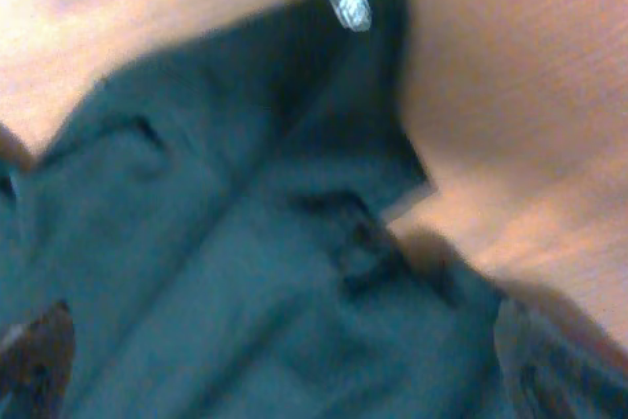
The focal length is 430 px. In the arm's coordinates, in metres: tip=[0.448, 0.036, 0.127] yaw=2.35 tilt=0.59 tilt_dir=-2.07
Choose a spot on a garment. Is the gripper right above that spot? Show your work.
Garment: pixel (188, 220)
Spot straight below the gripper: (331, 280)
Offset right in the image ~ -0.080 m
Offset up in the image ~ 0.031 m
Image right, in the arm's axes = (cos(yaw), sin(yaw)) = (cos(2.35), sin(2.35)) = (-0.703, 0.711)
Image up, in the arm's axes = (-sin(yaw), cos(yaw)) = (-0.711, -0.703)
Move = offset right * image right + offset up * image up = -0.080 * (-0.703, 0.711) + 0.031 * (-0.711, -0.703) = (0.034, -0.079) m
New position = tip + move = (0.448, 0.036) + (0.034, -0.079) = (0.482, -0.043) m
Distance to move = sqrt(0.034**2 + (-0.079)**2) = 0.086 m
Lined up (within 0.02 m)? 0.086 >= 0.02, so no
